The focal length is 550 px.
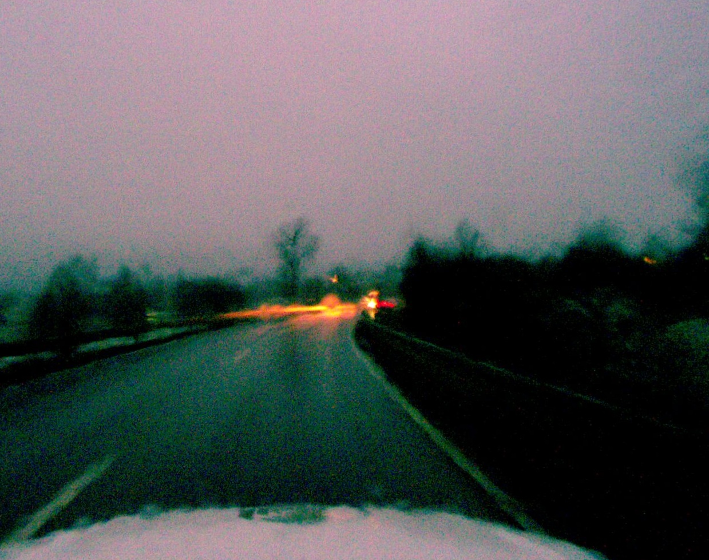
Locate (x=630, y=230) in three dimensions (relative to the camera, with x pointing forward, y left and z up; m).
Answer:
(24.04, -10.62, 1.86)

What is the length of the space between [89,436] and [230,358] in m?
7.84

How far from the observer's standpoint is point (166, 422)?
21.2 feet

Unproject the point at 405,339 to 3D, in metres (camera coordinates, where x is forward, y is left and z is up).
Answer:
(12.79, -1.02, -1.35)

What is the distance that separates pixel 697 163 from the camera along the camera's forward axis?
9.32m

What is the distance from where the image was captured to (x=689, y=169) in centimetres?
964

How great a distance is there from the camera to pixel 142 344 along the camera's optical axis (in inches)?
735

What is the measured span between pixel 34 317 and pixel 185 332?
13255mm

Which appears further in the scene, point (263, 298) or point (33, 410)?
point (263, 298)

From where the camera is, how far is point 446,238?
1200 inches

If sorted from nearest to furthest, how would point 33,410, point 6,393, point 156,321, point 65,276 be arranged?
point 33,410 → point 6,393 → point 156,321 → point 65,276

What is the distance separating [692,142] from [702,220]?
4.91ft

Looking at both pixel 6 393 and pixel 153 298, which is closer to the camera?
pixel 6 393

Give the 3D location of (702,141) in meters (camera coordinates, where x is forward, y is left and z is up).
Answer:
(9.35, -5.13, 2.05)

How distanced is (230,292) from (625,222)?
1768 inches

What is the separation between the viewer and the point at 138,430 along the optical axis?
606 cm

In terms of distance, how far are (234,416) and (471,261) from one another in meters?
26.3

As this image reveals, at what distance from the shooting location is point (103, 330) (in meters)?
14.9

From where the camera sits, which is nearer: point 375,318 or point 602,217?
point 375,318

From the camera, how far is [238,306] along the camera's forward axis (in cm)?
6089

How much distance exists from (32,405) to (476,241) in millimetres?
37444

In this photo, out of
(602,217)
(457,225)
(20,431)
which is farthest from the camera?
(457,225)

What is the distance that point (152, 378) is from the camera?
1947cm
